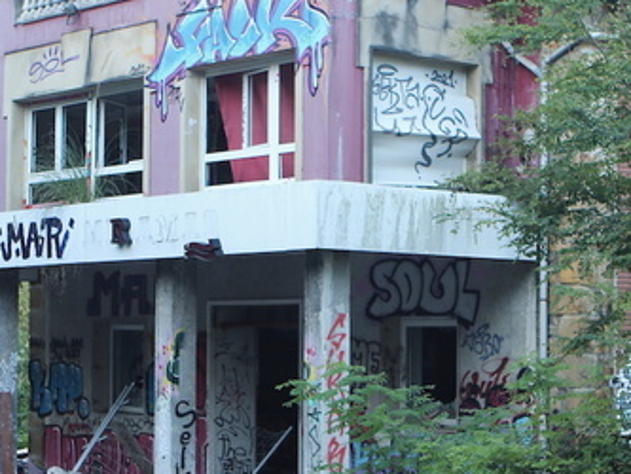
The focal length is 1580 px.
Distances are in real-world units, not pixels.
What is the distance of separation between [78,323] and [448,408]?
7.45m

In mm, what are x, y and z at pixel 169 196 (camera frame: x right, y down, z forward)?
(-1807, -504, 19683)

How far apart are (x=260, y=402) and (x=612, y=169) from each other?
9.66 metres

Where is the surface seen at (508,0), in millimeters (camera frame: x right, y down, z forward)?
(1959, -2391, 15994)

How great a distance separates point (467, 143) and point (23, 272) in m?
8.62

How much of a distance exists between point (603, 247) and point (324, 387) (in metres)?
4.18

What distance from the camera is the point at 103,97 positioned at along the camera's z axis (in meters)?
22.1

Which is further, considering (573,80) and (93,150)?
(93,150)

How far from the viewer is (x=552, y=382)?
15133 millimetres

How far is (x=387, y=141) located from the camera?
1916 cm

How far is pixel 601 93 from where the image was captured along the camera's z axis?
14.4 m

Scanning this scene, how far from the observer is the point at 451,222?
62.1 ft

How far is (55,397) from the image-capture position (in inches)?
1017

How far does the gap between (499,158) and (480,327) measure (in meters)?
2.39

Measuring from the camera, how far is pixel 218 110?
2035 cm

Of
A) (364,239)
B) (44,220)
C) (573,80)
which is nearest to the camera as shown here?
(573,80)

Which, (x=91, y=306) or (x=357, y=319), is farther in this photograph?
(x=91, y=306)

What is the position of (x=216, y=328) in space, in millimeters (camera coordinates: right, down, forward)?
(-1428, 1334, 22971)

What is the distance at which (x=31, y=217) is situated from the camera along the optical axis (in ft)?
72.0

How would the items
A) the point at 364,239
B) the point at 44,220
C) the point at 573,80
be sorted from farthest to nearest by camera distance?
the point at 44,220 → the point at 364,239 → the point at 573,80

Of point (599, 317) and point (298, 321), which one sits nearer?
point (599, 317)

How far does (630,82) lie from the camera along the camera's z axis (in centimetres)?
1418

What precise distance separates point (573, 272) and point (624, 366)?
172 inches
